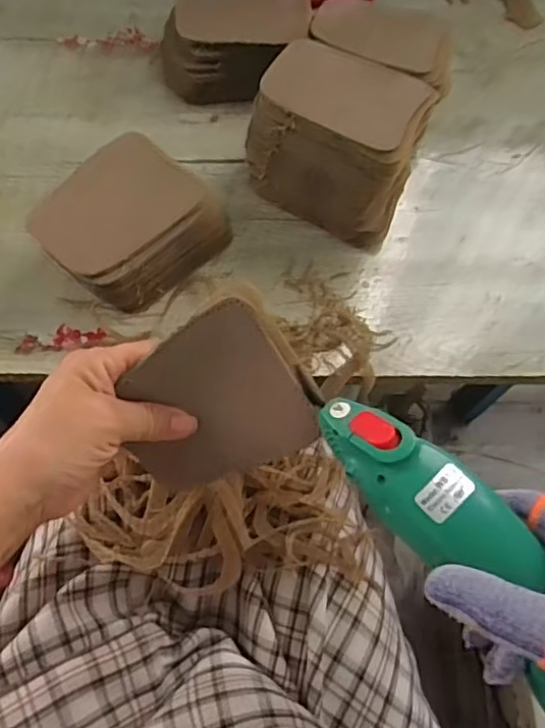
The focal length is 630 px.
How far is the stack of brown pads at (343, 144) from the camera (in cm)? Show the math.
Edges: (363, 58), (299, 218)
True size ≈ 14.1 cm
Size in the image = sqrt((363 - 299)^2 + (218 - 58)^2) = 172 px
Depth = focal length * true size / size in the image = 630 * 14.1 / 172 = 51.6 cm
